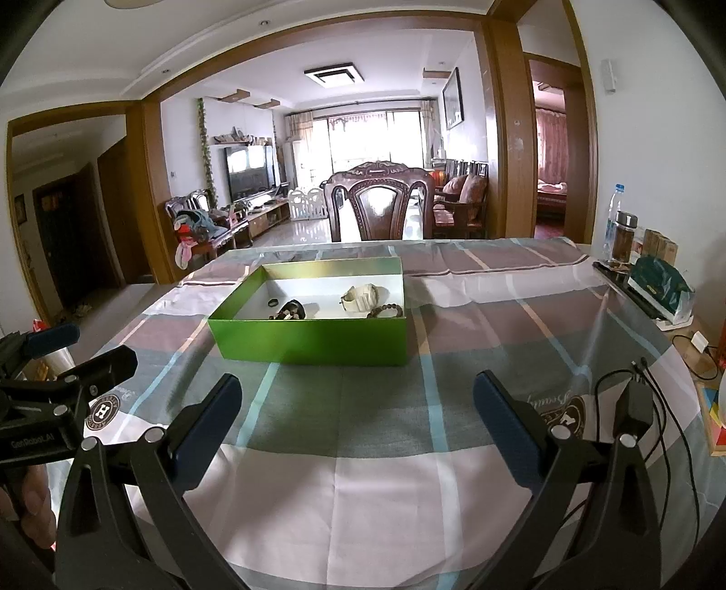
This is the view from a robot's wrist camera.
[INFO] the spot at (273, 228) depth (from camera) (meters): 4.7
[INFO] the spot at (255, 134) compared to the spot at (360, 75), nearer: spot at (360, 75)
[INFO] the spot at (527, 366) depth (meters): 0.3
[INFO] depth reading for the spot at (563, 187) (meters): 3.9
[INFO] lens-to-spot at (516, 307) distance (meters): 0.4
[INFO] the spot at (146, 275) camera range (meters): 3.0
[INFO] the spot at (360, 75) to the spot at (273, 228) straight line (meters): 3.1
